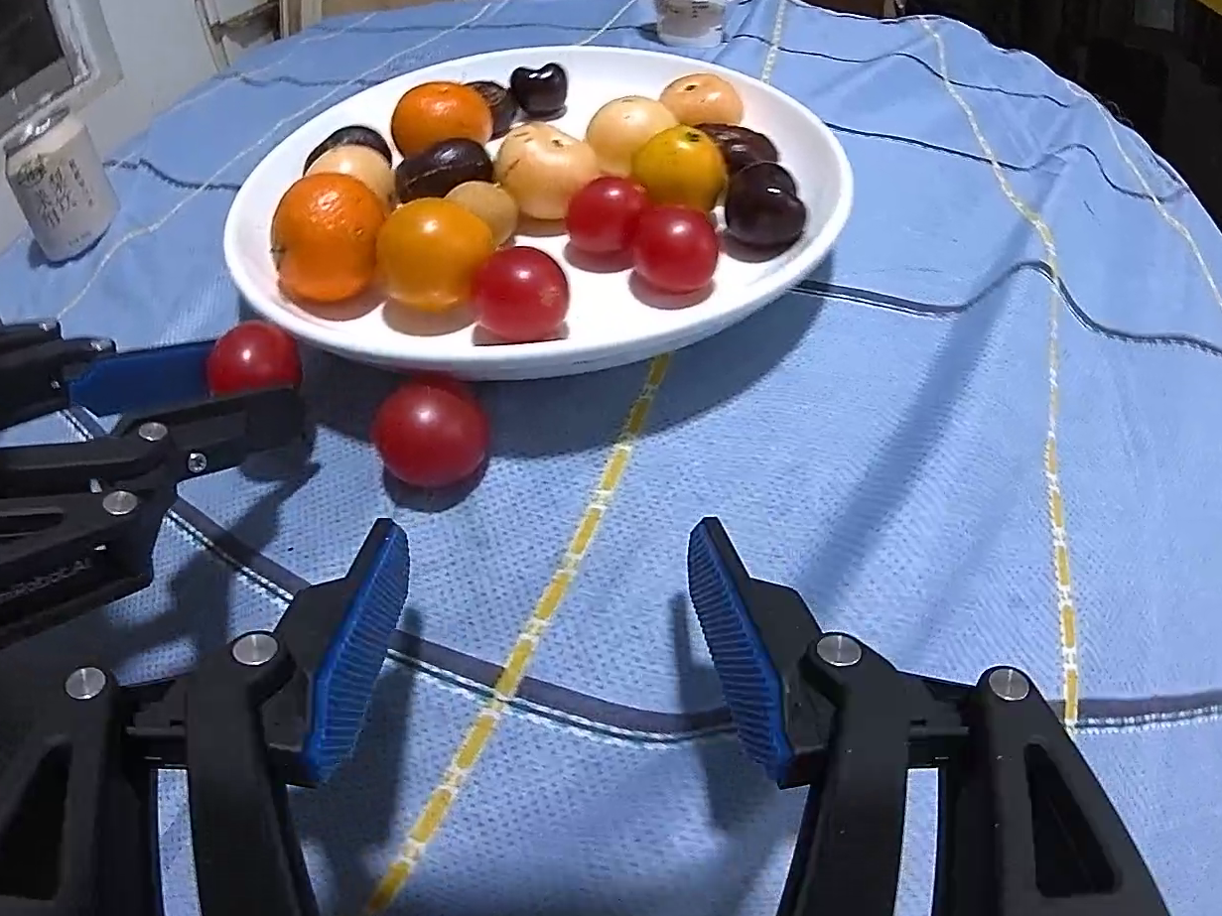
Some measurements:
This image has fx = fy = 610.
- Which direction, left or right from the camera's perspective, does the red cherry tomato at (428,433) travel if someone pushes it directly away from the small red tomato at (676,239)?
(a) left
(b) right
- a
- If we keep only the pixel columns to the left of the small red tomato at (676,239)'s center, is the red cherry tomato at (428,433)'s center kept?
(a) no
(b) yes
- b
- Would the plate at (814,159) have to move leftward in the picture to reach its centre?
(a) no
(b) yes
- b
